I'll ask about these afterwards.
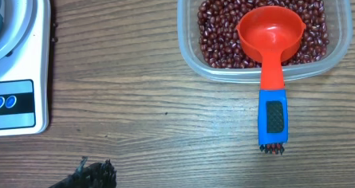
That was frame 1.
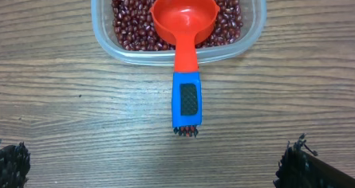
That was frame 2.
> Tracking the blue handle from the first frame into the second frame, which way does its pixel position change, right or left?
left
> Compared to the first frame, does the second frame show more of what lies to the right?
yes
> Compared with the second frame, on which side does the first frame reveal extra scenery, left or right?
left
